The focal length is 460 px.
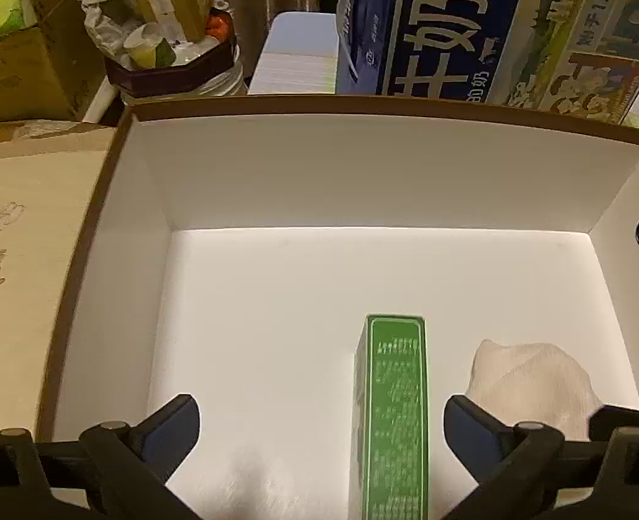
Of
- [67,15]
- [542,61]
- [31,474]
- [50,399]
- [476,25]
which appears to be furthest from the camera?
[67,15]

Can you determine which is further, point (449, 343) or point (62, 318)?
point (449, 343)

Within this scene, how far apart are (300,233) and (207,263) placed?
6.9cm

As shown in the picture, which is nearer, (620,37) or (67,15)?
(620,37)

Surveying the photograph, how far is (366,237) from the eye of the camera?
33.1 cm

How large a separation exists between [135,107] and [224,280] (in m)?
0.131

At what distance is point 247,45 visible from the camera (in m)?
1.464

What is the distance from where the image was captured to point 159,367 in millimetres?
273

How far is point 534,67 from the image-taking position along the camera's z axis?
308 millimetres

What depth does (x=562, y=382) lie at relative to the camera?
0.715 ft

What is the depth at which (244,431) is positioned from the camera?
0.831ft

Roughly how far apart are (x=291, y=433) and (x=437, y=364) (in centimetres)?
10.1

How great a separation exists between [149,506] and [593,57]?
0.407 metres

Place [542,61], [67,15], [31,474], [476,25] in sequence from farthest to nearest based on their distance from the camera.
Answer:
[67,15], [542,61], [476,25], [31,474]

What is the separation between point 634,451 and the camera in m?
0.074

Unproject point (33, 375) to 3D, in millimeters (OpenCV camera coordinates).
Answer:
(-404, 156, 542)

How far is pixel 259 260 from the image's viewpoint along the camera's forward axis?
31.9 cm

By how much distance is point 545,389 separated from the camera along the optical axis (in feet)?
0.727

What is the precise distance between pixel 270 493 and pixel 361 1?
316 mm

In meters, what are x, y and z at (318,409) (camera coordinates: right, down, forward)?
(-0.001, 0.088, 0.262)

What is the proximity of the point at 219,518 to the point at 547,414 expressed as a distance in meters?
0.189

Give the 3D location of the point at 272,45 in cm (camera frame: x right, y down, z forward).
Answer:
(-5.3, -24.4, 48.0)

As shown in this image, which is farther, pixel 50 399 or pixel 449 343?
pixel 449 343
